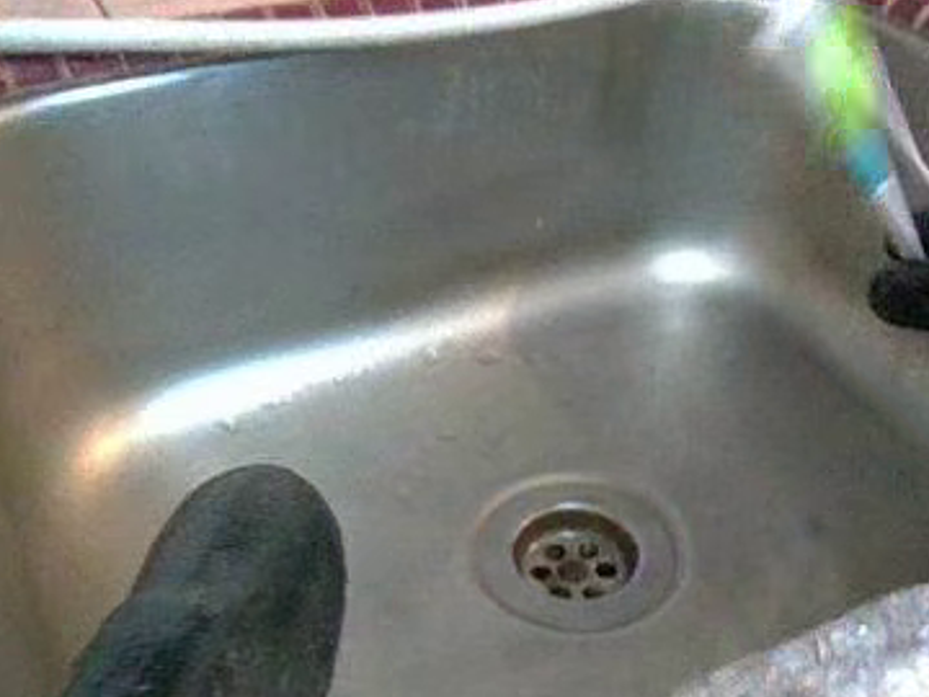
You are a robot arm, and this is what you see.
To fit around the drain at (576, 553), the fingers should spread eighty-two millimetres.
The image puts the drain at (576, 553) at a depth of four hundred twenty-eight millimetres.
